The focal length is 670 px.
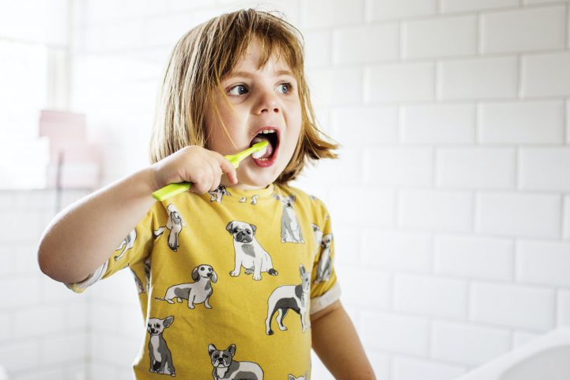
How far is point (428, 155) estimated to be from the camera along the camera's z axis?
1534mm

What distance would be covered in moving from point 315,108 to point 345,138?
0.36 ft

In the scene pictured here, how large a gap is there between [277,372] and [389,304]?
2.59ft

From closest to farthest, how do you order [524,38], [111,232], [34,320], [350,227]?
[111,232] → [524,38] → [350,227] → [34,320]

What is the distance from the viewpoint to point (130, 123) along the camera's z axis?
210 cm

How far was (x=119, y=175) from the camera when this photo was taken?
2.12 meters

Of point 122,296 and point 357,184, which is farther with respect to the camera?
point 122,296

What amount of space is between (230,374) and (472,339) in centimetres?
82

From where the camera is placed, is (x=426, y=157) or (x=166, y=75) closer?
(x=166, y=75)

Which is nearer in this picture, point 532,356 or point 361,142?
point 532,356

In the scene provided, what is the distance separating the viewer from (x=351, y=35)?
1656 millimetres

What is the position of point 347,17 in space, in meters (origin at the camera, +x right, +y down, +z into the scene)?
(0.15, -0.43, 1.66)

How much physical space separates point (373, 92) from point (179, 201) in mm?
866

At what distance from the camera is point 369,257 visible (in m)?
1.63

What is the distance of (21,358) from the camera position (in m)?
2.06

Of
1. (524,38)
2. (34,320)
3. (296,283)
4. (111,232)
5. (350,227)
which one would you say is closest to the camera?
(111,232)

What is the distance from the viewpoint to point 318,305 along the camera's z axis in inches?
39.3

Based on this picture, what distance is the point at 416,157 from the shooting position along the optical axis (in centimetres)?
155

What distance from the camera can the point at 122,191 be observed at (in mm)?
680

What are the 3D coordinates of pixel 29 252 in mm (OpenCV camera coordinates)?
(-786, 193, 2075)

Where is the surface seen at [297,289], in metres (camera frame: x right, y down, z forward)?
(0.02, 0.13, 0.92)

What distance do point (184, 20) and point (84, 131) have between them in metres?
0.48

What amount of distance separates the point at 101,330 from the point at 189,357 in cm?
149
